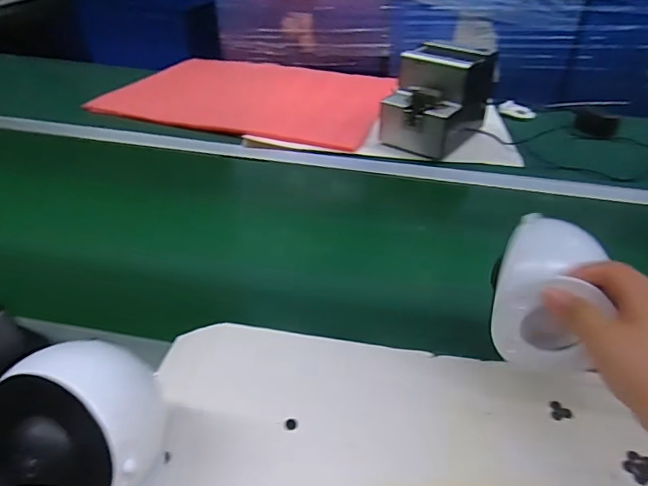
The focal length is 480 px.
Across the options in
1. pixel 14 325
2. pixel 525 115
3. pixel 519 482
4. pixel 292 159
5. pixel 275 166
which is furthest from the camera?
pixel 275 166

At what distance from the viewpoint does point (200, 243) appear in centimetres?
124.5

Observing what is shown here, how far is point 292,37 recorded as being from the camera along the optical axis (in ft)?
3.85

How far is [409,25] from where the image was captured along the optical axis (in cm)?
113.3

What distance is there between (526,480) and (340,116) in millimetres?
854

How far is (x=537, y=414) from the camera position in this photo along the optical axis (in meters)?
0.42

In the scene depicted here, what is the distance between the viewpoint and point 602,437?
15.78 inches

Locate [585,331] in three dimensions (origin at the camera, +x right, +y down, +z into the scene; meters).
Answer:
(0.174, 0.059, 0.316)

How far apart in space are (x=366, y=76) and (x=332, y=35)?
0.13 metres

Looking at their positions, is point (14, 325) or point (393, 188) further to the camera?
point (393, 188)

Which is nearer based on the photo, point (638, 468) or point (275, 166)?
point (638, 468)

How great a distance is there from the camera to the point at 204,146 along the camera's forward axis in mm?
869

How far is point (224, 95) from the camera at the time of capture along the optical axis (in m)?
1.11

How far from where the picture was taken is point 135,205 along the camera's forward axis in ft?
3.83

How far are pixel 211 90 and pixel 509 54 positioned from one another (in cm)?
68.2

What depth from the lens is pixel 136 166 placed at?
1160 millimetres

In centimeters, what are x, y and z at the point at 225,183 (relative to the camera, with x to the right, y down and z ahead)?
(-25.4, -15.3, 126.2)

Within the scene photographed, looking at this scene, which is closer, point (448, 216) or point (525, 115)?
point (525, 115)

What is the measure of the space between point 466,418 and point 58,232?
3.135 feet

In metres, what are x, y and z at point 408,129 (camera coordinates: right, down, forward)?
(0.143, -0.193, 0.816)

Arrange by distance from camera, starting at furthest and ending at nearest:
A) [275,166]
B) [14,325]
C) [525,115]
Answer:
[275,166], [525,115], [14,325]

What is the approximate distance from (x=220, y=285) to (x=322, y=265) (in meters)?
0.27

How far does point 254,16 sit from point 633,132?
85.1cm
